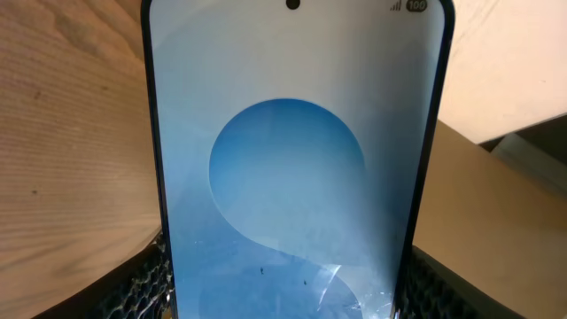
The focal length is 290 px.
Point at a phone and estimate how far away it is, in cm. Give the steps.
Location: (296, 83)
Endpoints: (155, 159), (427, 159)
Span in pixels = 427 - 155 = 272 px
Physical span ≈ 7.4 cm
Depth = focal length · physical span / span in pixels = 290 · 7.4 / 272 = 7.9 cm
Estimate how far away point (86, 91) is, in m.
0.190
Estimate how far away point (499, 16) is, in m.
0.408
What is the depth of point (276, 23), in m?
0.068
